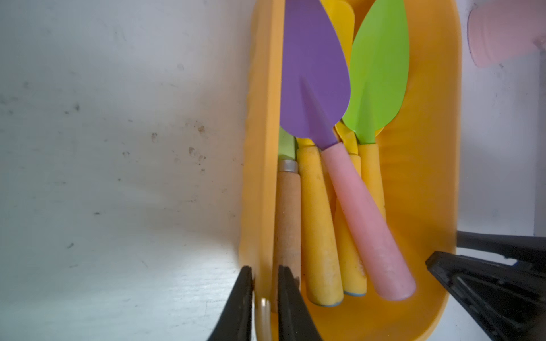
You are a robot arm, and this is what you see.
To get to the purple shovel, does the pink handle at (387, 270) need to travel up or down in the frame?

up

Does the pink handle come in wider than 5 centimeters?

no

In which horizontal direction must the pink handle be translated to be centred in the frame?

left

